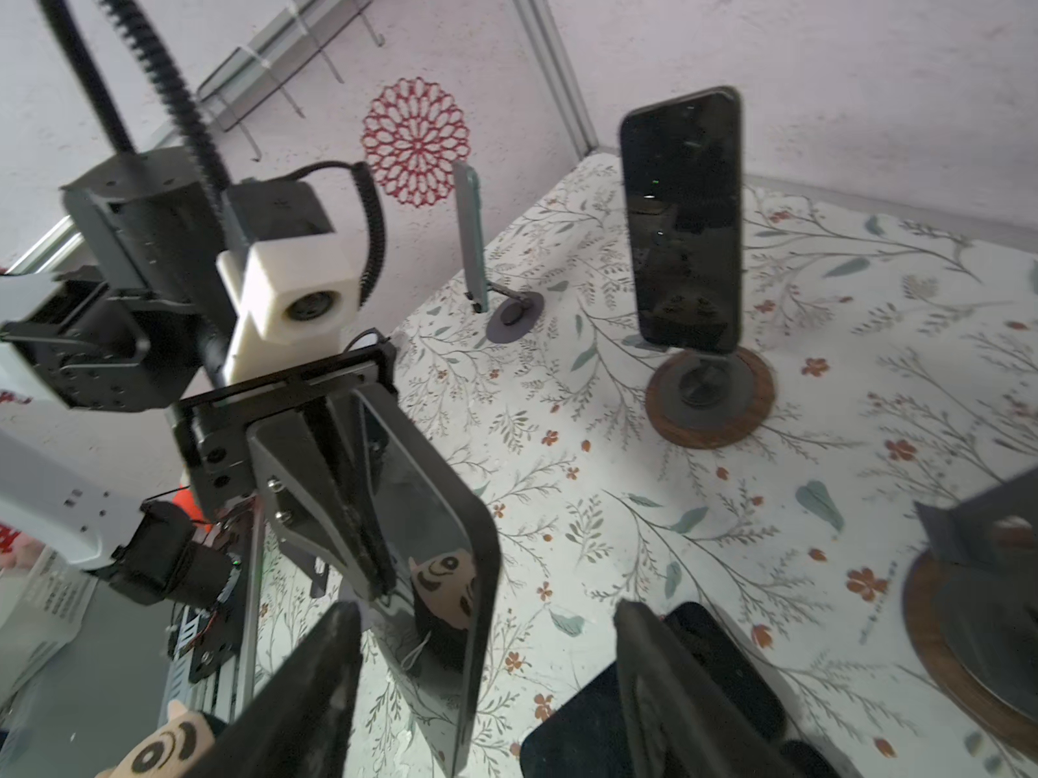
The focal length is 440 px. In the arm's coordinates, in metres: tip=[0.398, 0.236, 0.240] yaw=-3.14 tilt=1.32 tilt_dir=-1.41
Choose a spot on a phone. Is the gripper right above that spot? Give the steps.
Phone: pixel (677, 136)
Spot straight below the gripper: (495, 632)
Gap right in the image ≈ 0.106 m
Gap up in the image ≈ 0.235 m
Image right, in the arm's axes = (cos(yaw), sin(yaw)) = (cos(-3.14), sin(-3.14)) = (-1.000, -0.002)
Image up, in the arm's axes = (-sin(yaw), cos(yaw)) = (0.002, -1.000)
Move = gap right × image right + gap up × image up = 0.106 × (-1.000, -0.002) + 0.235 × (0.002, -1.000) = (-0.106, -0.235) m
Target = tip + move = (0.398, 0.236) + (-0.106, -0.235) = (0.292, 0.001) m
Distance to move = √((-0.106)² + (-0.235)²) = 0.258 m
Lined up (within 0.02 m)? 0.258 ≥ 0.02, so no
